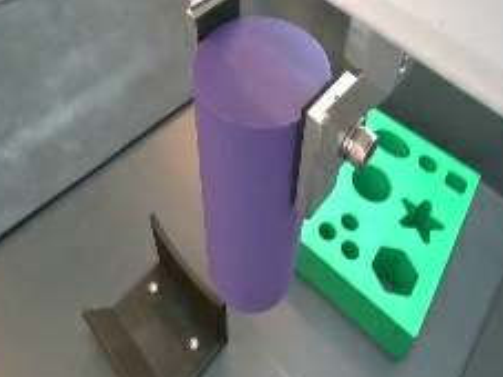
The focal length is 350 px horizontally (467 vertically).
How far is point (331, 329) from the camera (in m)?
0.410
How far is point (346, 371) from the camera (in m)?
0.387
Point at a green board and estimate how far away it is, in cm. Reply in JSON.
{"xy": [380, 247], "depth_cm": 40.8}
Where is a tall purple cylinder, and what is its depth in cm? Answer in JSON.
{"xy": [253, 78], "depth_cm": 11.7}
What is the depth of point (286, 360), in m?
0.391
